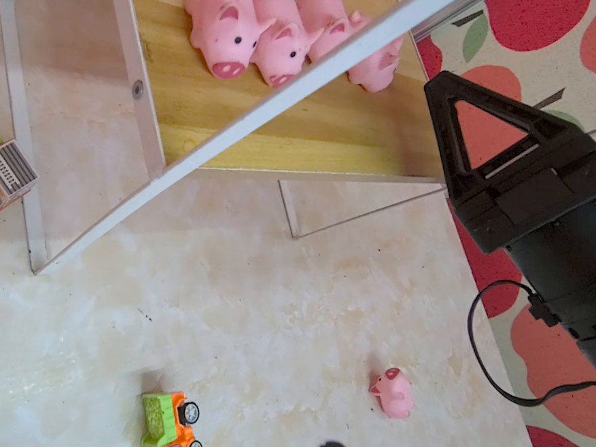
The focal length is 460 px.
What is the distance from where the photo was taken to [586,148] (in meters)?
0.284

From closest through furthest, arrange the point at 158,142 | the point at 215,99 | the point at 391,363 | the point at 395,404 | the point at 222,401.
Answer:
the point at 158,142, the point at 215,99, the point at 222,401, the point at 395,404, the point at 391,363

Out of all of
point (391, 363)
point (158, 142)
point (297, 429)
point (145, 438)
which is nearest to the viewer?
point (158, 142)

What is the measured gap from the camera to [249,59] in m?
0.214

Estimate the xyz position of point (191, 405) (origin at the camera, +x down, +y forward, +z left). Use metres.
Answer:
(0.115, 0.308, 0.073)

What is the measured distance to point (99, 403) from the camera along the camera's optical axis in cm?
28.5

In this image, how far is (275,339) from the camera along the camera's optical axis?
43.4 centimetres

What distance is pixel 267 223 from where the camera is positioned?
471 mm

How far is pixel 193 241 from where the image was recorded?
38.9cm

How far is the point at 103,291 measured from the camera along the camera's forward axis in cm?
30.8

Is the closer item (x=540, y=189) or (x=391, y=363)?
(x=540, y=189)

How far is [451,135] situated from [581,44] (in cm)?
57.0

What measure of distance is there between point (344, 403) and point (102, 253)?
0.284m

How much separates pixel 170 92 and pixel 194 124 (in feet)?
0.055

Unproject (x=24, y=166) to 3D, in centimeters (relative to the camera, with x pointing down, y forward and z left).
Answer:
(-3.3, 24.6, 16.7)

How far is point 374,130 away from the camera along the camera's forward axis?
12.75 inches

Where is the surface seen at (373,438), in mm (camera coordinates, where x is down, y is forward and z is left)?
(196, 502, -64)

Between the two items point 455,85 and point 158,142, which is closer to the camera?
point 158,142

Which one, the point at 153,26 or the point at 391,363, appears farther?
the point at 391,363

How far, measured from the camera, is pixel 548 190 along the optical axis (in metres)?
0.281

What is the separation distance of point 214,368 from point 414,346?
313 mm

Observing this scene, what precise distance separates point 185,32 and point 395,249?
1.612ft

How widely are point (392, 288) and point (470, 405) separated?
0.575 feet
